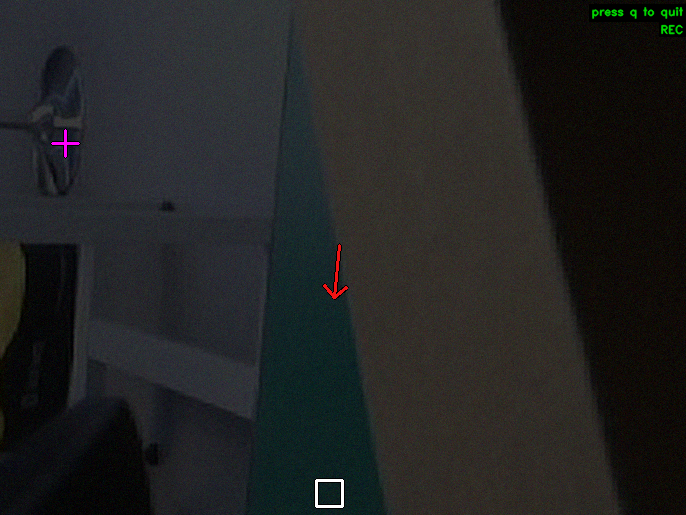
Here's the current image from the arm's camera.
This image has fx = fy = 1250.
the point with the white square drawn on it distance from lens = 65.6 centimeters
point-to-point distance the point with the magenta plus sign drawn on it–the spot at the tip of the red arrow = 272.8 centimeters
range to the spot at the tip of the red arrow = 65.4 centimeters
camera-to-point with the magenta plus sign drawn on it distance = 327.6 centimeters
